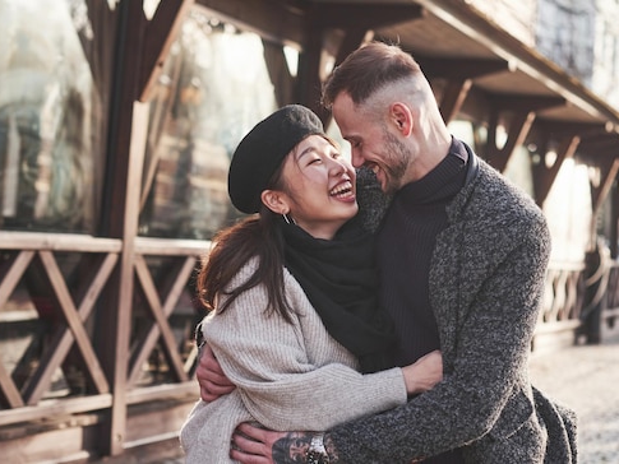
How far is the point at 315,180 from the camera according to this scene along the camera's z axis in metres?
2.67

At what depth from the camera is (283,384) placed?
7.98 feet

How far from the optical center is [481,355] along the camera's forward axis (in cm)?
240

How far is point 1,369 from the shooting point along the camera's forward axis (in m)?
5.73

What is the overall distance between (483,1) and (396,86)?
10.0 m

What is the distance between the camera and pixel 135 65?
6.47 metres

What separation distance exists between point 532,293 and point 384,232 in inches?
18.7

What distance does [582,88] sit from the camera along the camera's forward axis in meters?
11.3

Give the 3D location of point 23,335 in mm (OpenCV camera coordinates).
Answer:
(-1604, 584, 6116)

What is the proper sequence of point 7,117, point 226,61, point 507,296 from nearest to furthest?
point 507,296 → point 7,117 → point 226,61

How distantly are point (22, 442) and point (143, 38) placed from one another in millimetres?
2427

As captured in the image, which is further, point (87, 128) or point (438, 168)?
point (87, 128)

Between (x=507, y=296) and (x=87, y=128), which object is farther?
(x=87, y=128)

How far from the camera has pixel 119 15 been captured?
6568 mm

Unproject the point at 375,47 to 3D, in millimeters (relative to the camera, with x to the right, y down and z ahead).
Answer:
(157, -437, 2600)

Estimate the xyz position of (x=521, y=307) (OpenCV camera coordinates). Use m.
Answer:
(0.46, 0.17, 2.42)

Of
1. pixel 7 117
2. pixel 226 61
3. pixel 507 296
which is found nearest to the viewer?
pixel 507 296

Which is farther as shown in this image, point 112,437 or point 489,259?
point 112,437

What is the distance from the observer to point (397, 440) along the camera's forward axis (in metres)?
2.43

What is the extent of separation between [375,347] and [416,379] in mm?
145

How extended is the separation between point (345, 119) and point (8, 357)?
3.90 metres

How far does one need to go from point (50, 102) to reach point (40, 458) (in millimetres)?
1994

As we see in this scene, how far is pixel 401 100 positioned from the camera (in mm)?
2568
